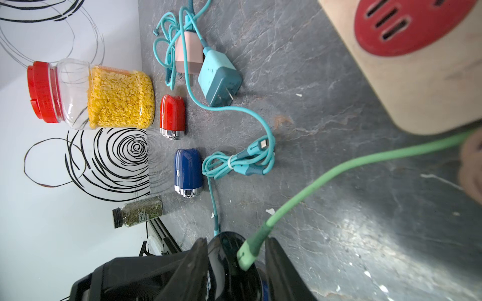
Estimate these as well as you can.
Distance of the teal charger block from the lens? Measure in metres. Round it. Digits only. 0.17
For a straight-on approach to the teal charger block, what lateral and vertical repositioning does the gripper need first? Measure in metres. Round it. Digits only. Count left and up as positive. 0.02, 0.07
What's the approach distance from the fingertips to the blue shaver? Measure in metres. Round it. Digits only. 0.15
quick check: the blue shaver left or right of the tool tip left
